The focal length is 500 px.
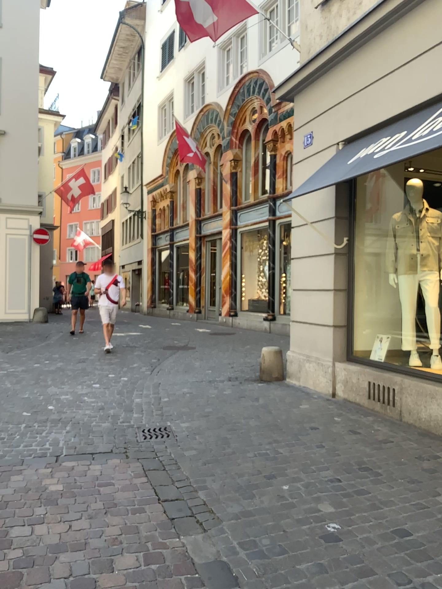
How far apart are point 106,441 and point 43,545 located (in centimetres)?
160

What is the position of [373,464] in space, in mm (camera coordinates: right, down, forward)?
(1057, 1205, 3475)

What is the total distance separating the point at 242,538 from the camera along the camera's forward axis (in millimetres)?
2553

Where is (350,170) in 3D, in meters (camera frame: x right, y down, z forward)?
(1.11, -1.06, 4.28)

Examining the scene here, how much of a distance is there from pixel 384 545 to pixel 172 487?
133 centimetres

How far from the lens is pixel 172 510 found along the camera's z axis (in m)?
2.86

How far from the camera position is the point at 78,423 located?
448 centimetres

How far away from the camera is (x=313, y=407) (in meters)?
4.95

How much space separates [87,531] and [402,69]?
174 inches

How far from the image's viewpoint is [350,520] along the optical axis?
271cm

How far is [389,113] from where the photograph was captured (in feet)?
15.1

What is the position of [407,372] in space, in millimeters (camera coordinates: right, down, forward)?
(1666, 718, 4457)

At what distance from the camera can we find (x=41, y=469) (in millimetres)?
3357

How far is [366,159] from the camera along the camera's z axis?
4230mm

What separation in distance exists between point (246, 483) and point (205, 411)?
66.4 inches

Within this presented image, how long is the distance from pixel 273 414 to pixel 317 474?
1425 millimetres

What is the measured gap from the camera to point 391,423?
4391 millimetres
